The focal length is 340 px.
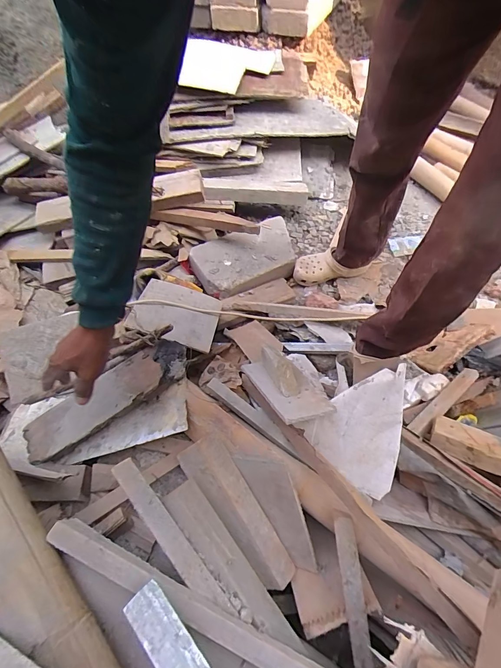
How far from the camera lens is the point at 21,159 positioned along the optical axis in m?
1.04

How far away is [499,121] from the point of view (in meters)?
0.37

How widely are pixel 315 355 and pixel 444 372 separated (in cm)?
30.0

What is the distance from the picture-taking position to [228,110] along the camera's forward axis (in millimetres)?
1090

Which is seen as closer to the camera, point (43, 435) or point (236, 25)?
point (43, 435)

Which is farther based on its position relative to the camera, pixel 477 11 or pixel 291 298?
pixel 291 298

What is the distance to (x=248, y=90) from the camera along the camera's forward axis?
3.611ft

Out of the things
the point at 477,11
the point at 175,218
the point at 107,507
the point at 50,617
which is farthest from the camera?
the point at 175,218

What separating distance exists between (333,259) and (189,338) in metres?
0.51

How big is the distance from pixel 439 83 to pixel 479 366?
0.58m

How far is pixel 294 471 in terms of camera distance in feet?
1.91

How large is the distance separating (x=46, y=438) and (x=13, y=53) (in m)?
1.42

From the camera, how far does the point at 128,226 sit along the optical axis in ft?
1.33

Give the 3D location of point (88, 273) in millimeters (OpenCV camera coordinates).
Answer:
(-199, -74, 411)

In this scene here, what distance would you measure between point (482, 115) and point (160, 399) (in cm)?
155.8

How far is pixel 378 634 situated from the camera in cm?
47.0

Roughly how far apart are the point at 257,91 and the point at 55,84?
74.2 cm

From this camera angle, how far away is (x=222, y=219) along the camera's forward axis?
1049mm

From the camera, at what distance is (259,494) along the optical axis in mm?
577

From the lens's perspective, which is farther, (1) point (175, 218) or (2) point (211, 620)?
(1) point (175, 218)

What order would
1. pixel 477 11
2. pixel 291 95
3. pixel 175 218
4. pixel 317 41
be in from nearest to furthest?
pixel 477 11, pixel 175 218, pixel 291 95, pixel 317 41

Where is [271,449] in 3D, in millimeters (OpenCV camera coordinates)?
(37, 204, 594)

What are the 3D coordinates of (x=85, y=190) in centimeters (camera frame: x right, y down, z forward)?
(-17.6, -15.3, 35.6)
